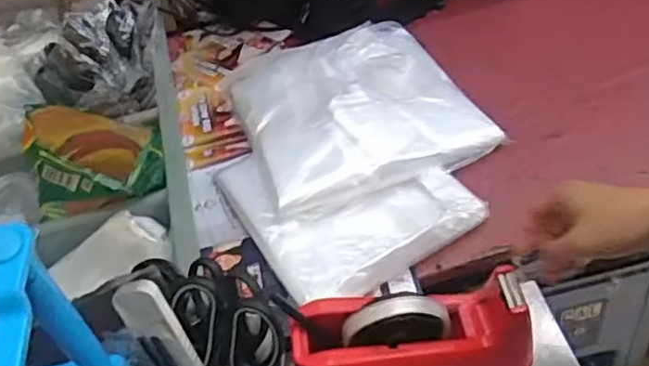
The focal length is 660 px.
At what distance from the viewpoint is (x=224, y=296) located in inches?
19.57

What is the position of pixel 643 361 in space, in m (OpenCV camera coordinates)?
(0.541, 0.298, 1.120)

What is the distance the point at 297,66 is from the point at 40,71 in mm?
288

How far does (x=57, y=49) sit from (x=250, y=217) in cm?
29.0

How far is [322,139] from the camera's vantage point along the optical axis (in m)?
0.698

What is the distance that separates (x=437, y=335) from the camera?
0.544 meters

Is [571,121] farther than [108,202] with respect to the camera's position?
Yes

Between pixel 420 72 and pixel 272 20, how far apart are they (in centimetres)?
26.6

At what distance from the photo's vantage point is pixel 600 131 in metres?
0.724

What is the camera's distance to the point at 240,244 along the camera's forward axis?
68.4 centimetres

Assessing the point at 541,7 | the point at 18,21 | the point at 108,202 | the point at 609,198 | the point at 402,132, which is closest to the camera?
the point at 609,198

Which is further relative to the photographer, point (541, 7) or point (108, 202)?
point (541, 7)

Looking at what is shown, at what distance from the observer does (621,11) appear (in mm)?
865

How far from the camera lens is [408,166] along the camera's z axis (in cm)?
68.4

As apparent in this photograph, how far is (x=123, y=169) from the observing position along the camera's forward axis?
69.8cm

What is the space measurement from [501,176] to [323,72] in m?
0.244

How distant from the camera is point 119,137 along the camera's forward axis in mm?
683

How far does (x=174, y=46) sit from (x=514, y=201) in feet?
1.657

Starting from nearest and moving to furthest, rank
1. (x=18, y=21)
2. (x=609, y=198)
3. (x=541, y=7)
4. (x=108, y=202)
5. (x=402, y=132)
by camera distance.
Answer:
(x=609, y=198) < (x=108, y=202) < (x=402, y=132) < (x=18, y=21) < (x=541, y=7)

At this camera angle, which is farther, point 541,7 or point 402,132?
point 541,7

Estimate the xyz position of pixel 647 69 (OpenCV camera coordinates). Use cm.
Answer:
(38.9, -13.7, 75.8)

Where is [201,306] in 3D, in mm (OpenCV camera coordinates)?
(-93, 92, 521)

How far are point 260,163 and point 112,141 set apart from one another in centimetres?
15.3
